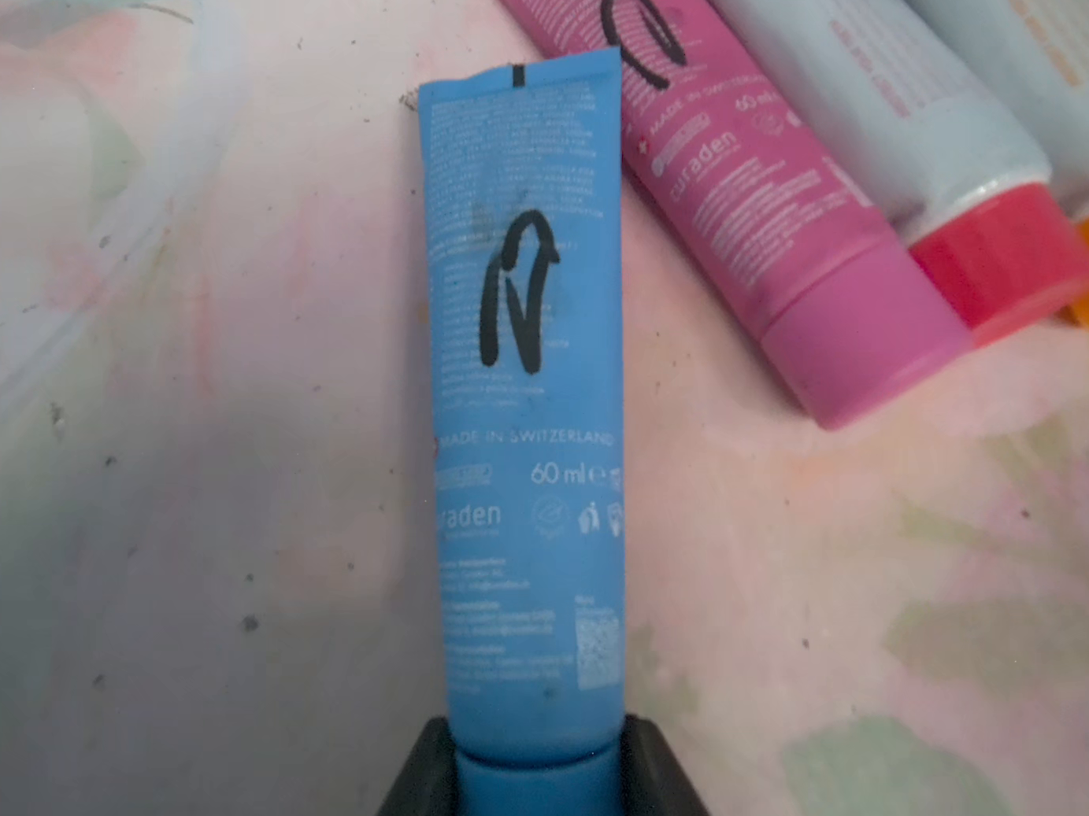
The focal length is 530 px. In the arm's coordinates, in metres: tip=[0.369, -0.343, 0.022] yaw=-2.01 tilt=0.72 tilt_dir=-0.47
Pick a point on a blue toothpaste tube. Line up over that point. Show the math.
Blue toothpaste tube: at (526, 410)
Where the gripper would land: (540, 723)
Error right in the picture ≈ -0.003 m
Error up in the picture ≈ 0.049 m
Picture right, in the arm's axes = (cos(yaw), sin(yaw)) = (cos(-2.01), sin(-2.01)) = (-0.425, -0.905)
Picture up, in the arm's axes = (-sin(yaw), cos(yaw)) = (0.905, -0.425)
Move = error right · picture right + error up · picture up = -0.003 · (-0.425, -0.905) + 0.049 · (0.905, -0.425) = (0.046, -0.018) m
New position = tip + move = (0.369, -0.343) + (0.046, -0.018) = (0.415, -0.361) m
Distance to move = √(0.046² + (-0.018)²) = 0.049 m
Lined up already (within 0.02 m)? 0.049 ≥ 0.02, so no
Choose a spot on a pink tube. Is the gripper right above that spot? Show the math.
Pink tube: at (742, 190)
Where the gripper would land: (540, 723)
Error right in the picture ≈ 0.040 m
Error up in the picture ≈ 0.092 m
Picture right, in the arm's axes = (cos(yaw), sin(yaw)) = (cos(-2.01), sin(-2.01)) = (-0.425, -0.905)
Picture up, in the arm's axes = (-sin(yaw), cos(yaw)) = (0.905, -0.425)
Move = error right · picture right + error up · picture up = 0.040 · (-0.425, -0.905) + 0.092 · (0.905, -0.425) = (0.066, -0.075) m
New position = tip + move = (0.369, -0.343) + (0.066, -0.075) = (0.435, -0.418) m
Distance to move = √(0.066² + (-0.075)²) = 0.100 m
Lined up (within 0.02 m)? 0.100 ≥ 0.02, so no
